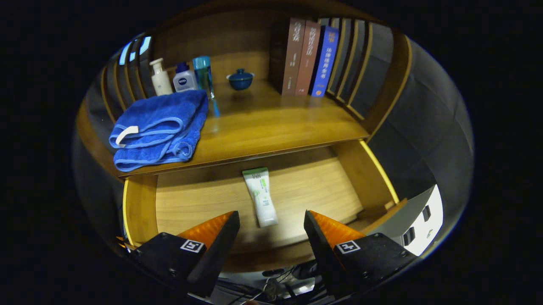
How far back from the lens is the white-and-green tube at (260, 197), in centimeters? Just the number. 25.6
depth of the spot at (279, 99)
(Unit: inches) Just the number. 12.2
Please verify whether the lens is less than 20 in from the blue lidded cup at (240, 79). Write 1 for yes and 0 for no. 1
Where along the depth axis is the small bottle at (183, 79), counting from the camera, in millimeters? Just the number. 233
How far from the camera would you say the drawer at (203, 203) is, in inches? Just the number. 9.6
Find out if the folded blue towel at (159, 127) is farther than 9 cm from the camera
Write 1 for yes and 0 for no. 1
